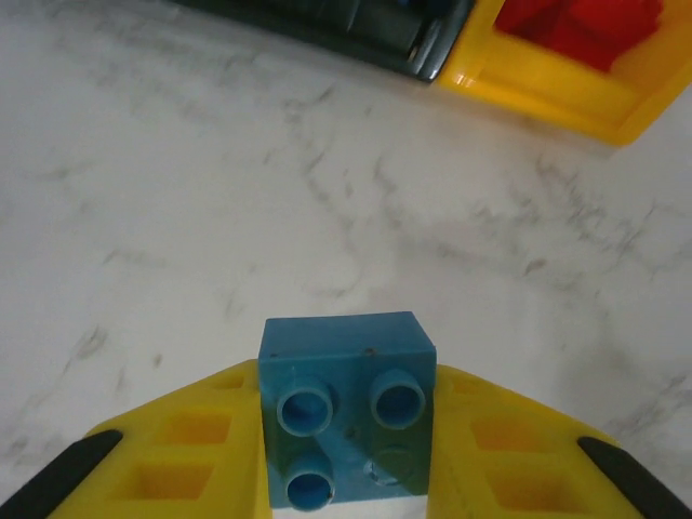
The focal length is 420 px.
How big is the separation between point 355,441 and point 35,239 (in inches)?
6.39

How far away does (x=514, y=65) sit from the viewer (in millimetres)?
192

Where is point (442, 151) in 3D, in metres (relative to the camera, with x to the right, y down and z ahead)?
(0.053, -0.057, 0.227)

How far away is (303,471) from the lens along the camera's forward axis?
0.248 ft

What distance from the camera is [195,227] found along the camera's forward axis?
0.188 meters

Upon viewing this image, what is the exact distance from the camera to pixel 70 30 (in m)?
0.178

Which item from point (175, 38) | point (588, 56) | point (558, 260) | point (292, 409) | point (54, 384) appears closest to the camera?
point (292, 409)

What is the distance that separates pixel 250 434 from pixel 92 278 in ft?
0.465

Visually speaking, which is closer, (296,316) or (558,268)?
(296,316)

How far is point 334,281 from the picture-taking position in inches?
8.08

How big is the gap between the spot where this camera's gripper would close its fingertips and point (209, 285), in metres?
0.112

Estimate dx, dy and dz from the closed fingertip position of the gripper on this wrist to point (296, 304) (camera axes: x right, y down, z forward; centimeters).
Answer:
(-2.3, -0.8, 10.4)

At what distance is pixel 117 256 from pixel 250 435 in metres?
0.141

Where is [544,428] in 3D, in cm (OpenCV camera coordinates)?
(3.1, 2.7, 6.5)

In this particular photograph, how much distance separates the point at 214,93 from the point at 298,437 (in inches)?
6.76

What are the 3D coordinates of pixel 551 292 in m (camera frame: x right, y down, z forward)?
(0.120, 0.020, 0.243)

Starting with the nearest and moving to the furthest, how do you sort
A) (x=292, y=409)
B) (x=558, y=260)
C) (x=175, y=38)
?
(x=292, y=409), (x=175, y=38), (x=558, y=260)

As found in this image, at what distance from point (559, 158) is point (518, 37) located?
0.074m

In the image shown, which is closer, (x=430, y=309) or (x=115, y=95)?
(x=115, y=95)

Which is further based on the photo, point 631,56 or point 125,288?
point 631,56

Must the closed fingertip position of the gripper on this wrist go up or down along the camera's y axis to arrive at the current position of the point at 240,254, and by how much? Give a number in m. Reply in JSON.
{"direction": "up", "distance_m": 0.031}

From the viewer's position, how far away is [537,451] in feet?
0.198

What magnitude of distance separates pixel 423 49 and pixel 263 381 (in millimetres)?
165

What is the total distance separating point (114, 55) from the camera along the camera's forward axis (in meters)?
0.182

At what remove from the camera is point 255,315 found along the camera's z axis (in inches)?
7.61

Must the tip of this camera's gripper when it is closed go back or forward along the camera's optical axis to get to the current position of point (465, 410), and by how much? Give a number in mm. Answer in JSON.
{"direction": "back", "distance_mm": 24}

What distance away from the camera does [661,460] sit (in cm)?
25.9
